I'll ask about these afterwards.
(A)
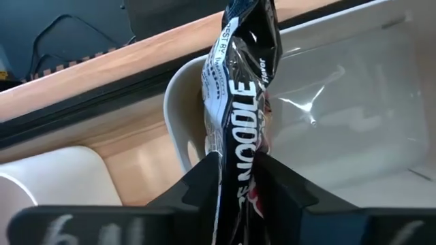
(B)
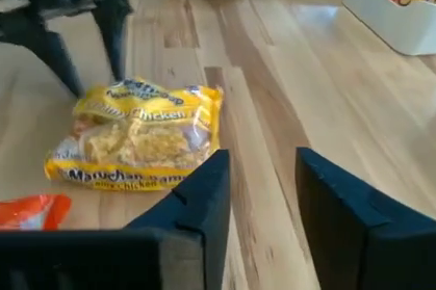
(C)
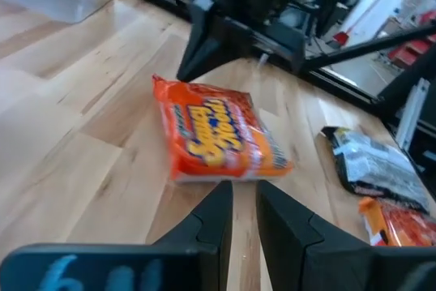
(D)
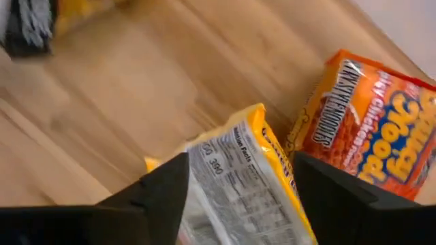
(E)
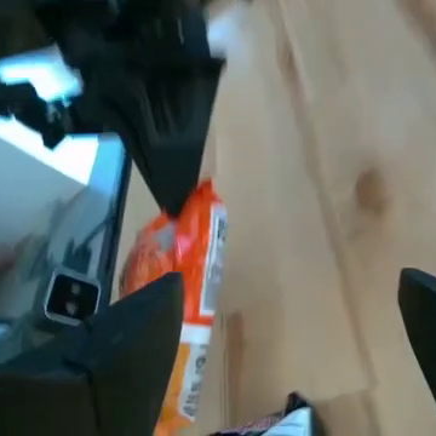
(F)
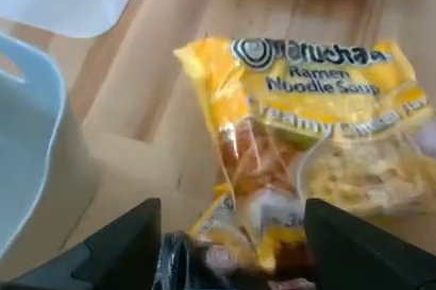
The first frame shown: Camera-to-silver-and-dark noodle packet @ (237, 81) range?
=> roughly 0.088 meters
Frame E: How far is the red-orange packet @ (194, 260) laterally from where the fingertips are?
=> left: 0.039 meters
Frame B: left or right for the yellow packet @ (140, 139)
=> left
